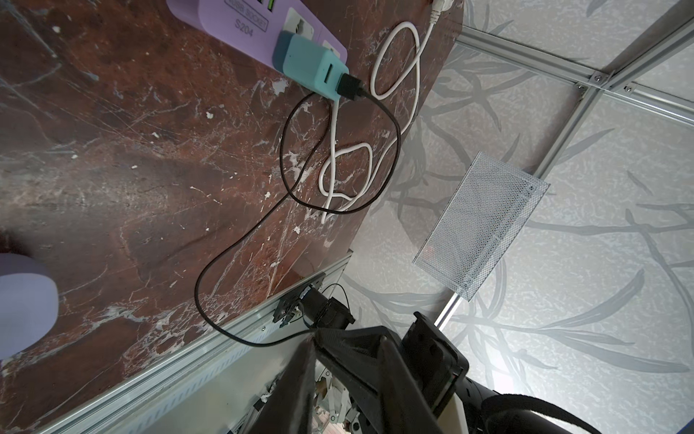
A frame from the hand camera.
Seen from the camera, pixel column 570, row 304 lies further off than pixel column 59, row 113 by about 21.5 inches.
Pixel column 436, row 258 is at a depth of 30.6 inches.
As for pixel column 626, row 251 and pixel column 184, row 235, the farther away is pixel column 626, row 251.
From the viewpoint of this photo, pixel column 123, row 103 is 5.9 inches away.
From where the picture was taken, pixel column 232, row 97 is about 8.2 inches away.
